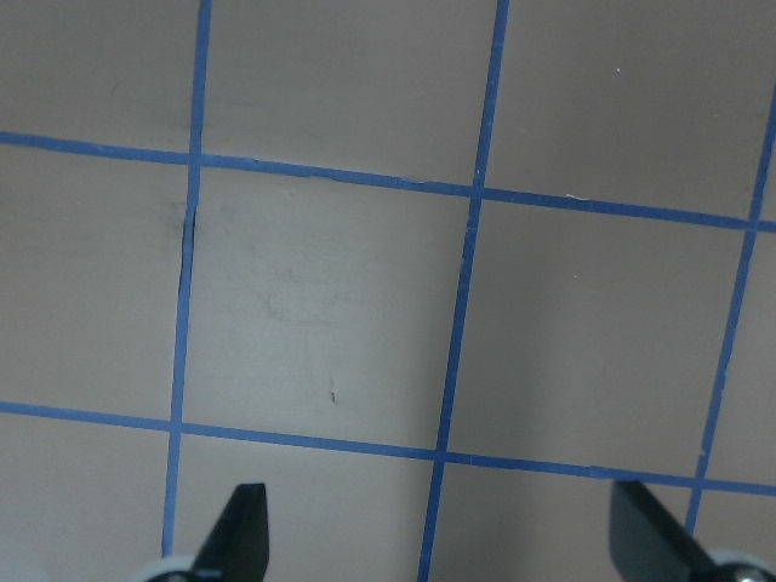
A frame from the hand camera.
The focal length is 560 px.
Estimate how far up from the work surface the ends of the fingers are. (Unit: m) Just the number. 0.34
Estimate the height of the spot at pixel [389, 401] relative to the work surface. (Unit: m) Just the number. 0.00
